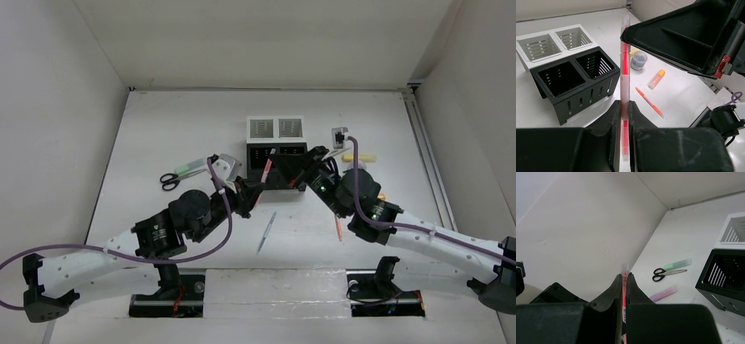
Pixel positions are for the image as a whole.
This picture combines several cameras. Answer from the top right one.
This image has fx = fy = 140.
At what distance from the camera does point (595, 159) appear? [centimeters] It's roughly 5.0 centimeters from the lens.
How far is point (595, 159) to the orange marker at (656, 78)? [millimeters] Close to 543 millimeters.
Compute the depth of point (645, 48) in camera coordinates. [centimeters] About 12.7 centimeters.
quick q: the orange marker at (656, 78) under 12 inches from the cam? No
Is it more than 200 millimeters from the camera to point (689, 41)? No
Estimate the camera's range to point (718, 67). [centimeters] I'd estimate 12.0 centimeters.
